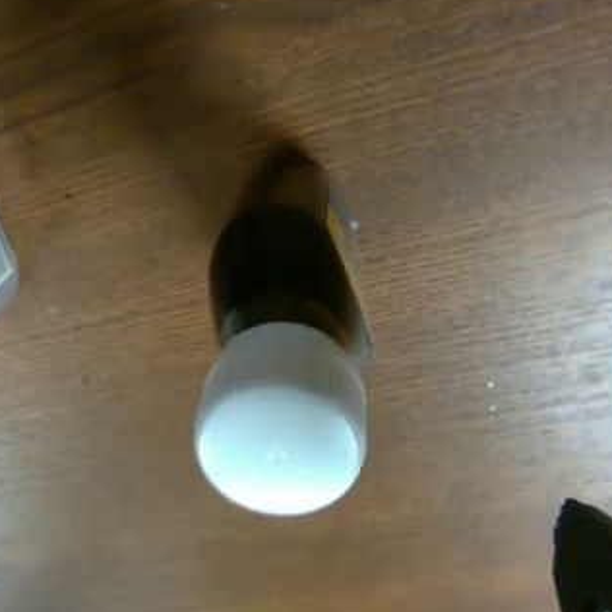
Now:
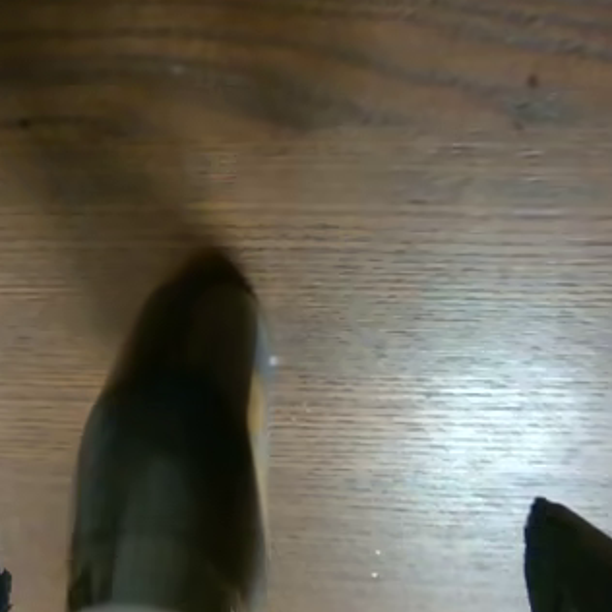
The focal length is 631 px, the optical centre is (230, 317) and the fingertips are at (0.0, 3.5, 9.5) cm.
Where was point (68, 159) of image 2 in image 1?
[157, 102]
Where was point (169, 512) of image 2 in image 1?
[277, 274]
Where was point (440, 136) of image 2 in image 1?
out of view
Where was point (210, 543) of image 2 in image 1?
[308, 290]
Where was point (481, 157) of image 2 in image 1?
out of view
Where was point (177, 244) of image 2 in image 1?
[254, 147]
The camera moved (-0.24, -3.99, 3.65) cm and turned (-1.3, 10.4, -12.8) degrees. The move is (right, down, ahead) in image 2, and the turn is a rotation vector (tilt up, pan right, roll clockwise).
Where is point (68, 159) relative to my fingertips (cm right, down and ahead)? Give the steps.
Match in image 1: (157, 102)
Lens distortion: small
With the camera's turn undone = (157, 102) rotated by (1.3, -10.4, 12.8) degrees = (91, 55)
Shift in y = 55 - 159 = -104 px
Pixels from centre = 55 - 317 = -262 px
Depth = (focal length × move down - pixels from centre × move ahead) / shift = (631 × (-3.99) - (-262) × 3.65) / (-104) = (-2517.69 - (-956.3)) / (-104) = -1561.39 / (-104) = 15.0 cm
Right of the camera = (x - centre x) × depth / focal length = (68 - 230) × 15.0 / 631 = -3.9 cm
Down from the camera = (y - centre y) × depth / focal length = (159 - 317) × 15.0 / 631 = -3.8 cm
Offset = (right, down, depth) - fingertips = (-3.9, -3.8, 15.0) - (0.0, 3.5, 9.5) = (-3.9, -7.3, 5.5) cm
If I closed now, would that point be between the fingertips? no
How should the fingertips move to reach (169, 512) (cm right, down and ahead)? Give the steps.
Match in image 1: (277, 274)
Lens distortion: small
With the camera's turn undone = (277, 274) rotated by (1.3, -10.4, 12.8) degrees = (173, 258)
Shift in y = 258 - 512 = -254 px
Pixels from centre = 258 - 317 = -59 px
Depth = (focal length × move down - pixels from centre × move ahead) / shift = (631 × (-3.99) - (-59) × 3.65) / (-254) = (-2517.69 - (-215.35)) / (-254) = -2302.34 / (-254) = 9.1 cm
Right of the camera = (x - centre x) × depth / focal length = (169 - 230) × 9.1 / 631 = -0.9 cm
Down from the camera = (y - centre y) × depth / focal length = (512 - 317) × 9.1 / 631 = 2.8 cm
Offset = (right, down, depth) - fingertips = (-0.9, 2.8, 9.1) - (0.0, 3.5, 9.5) = (-0.9, -0.7, -0.4) cm
If I closed now, would that point be between the fingertips? yes
